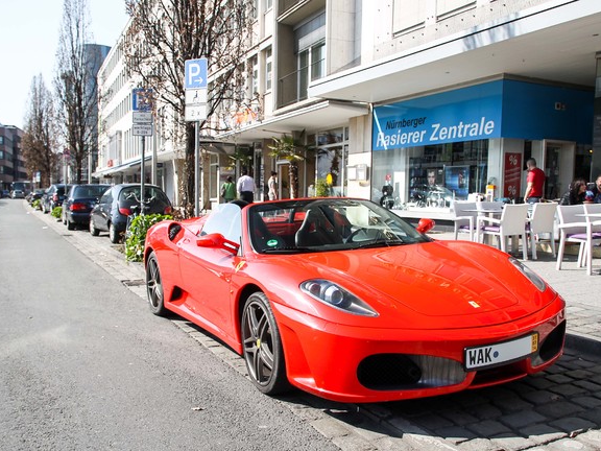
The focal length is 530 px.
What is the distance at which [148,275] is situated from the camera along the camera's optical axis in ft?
20.5

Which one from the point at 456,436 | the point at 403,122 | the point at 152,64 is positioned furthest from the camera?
the point at 403,122

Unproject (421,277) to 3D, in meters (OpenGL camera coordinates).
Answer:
(0.77, -0.33, -3.44)

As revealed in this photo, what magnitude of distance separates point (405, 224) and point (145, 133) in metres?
7.23

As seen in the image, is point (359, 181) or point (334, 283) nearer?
point (334, 283)

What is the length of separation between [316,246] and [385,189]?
12767 millimetres

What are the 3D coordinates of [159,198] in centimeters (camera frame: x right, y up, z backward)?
(-362, 68, -1357)

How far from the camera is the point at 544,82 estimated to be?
12.8 metres

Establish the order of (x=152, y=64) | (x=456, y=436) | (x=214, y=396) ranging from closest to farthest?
(x=456, y=436)
(x=214, y=396)
(x=152, y=64)

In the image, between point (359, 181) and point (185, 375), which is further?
point (359, 181)

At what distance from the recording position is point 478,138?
511 inches

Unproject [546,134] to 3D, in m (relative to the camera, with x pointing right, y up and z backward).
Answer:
(5.91, 2.20, -12.93)

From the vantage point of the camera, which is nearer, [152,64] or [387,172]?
[152,64]

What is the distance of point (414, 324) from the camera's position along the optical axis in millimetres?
2929

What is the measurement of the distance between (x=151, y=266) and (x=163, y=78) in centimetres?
718

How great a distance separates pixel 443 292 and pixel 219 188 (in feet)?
91.6

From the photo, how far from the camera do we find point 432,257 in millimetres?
3902

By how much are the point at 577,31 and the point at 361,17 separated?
8.69m

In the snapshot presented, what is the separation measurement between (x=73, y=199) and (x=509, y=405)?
1762 cm

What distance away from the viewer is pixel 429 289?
3264 millimetres

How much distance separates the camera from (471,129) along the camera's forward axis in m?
13.1

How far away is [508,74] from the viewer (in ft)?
40.3

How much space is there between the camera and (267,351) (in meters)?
3.54
